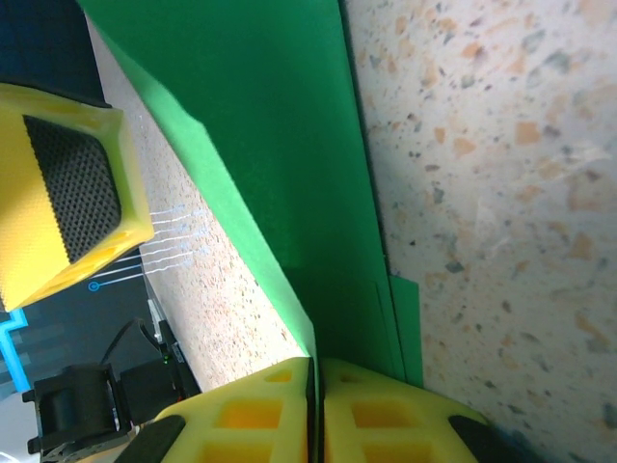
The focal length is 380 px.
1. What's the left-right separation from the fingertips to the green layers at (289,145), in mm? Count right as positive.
-5
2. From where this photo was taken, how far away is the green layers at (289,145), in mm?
75
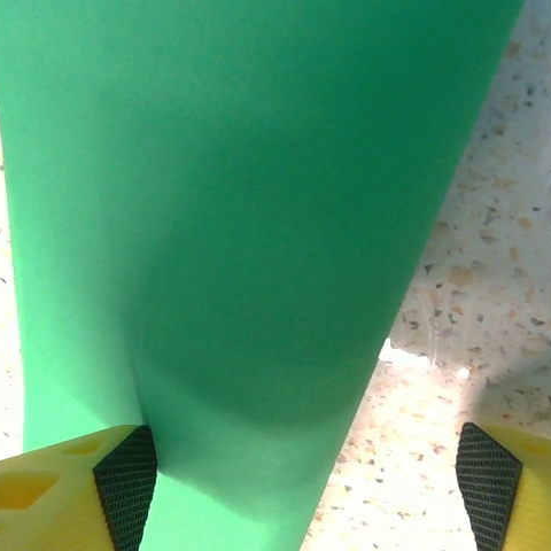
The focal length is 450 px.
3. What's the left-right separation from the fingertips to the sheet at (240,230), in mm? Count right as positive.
-13
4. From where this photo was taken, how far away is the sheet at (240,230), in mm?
86
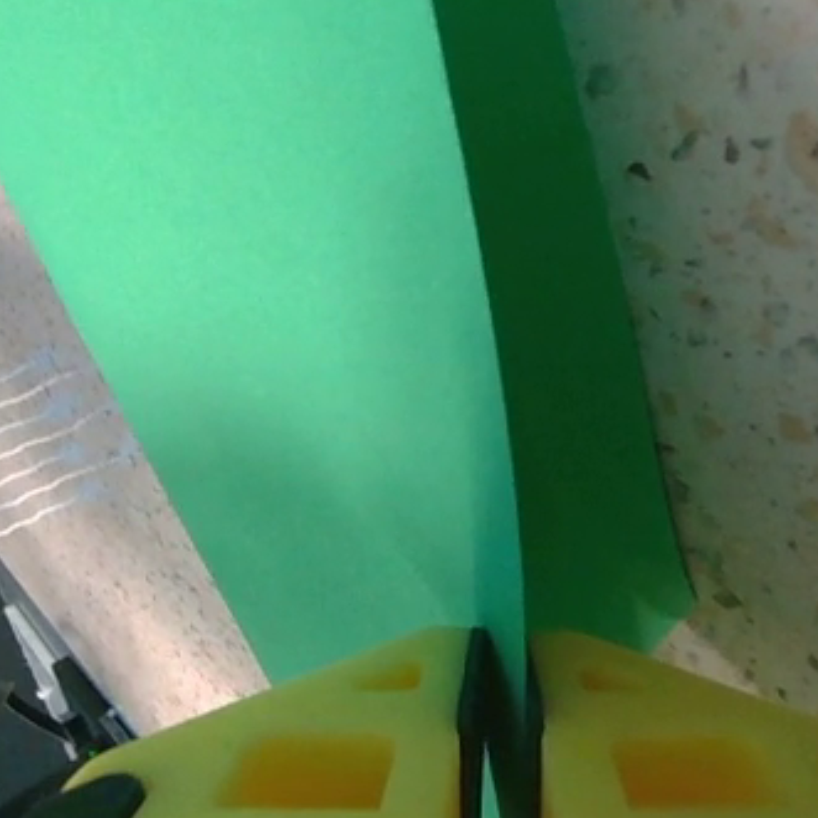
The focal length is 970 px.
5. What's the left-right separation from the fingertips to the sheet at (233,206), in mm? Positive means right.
-31
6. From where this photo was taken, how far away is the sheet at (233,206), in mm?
112
